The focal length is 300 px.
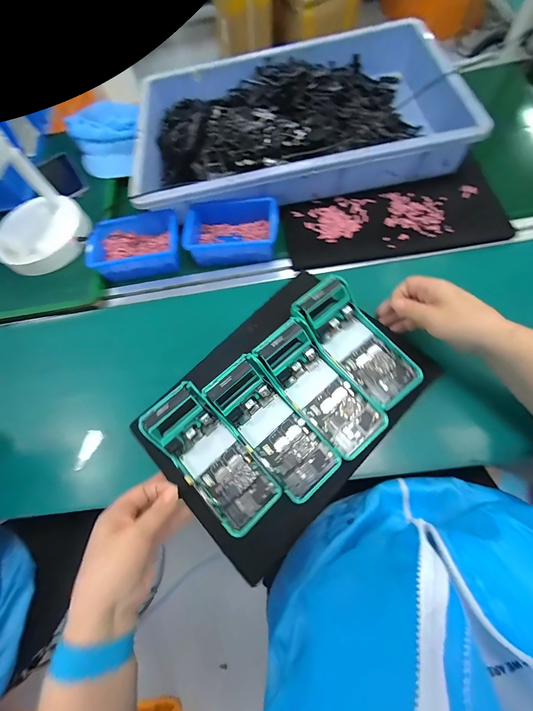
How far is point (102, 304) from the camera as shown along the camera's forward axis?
1.618 feet

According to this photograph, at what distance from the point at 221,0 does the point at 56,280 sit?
5.964ft

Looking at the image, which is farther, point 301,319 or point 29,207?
point 29,207

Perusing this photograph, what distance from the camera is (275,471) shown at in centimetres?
35.0

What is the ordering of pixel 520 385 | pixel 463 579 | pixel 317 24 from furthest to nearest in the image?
pixel 317 24 → pixel 520 385 → pixel 463 579

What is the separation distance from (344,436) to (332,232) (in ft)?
1.062

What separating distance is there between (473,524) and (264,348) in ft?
0.817

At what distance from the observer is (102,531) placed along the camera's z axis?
0.936ft

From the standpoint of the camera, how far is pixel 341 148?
0.495m

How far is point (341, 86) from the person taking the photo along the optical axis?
1.761 ft

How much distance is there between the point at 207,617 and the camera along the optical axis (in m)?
0.898

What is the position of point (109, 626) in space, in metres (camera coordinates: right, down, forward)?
(-0.126, 0.217, 0.241)

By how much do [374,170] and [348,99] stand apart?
0.548 ft

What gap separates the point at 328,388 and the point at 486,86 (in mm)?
797

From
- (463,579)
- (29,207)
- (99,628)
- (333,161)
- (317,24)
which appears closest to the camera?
(463,579)

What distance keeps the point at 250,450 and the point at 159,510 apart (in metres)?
0.112

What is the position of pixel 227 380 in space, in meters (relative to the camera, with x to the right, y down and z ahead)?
(-0.045, 0.029, 0.346)

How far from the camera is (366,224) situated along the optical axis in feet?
1.613

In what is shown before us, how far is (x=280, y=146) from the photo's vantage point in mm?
504

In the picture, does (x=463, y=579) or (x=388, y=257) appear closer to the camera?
(x=463, y=579)

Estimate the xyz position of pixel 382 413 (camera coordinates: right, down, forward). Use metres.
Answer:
(0.138, 0.070, 0.358)

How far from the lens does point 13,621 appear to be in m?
0.460

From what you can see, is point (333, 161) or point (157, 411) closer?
point (157, 411)
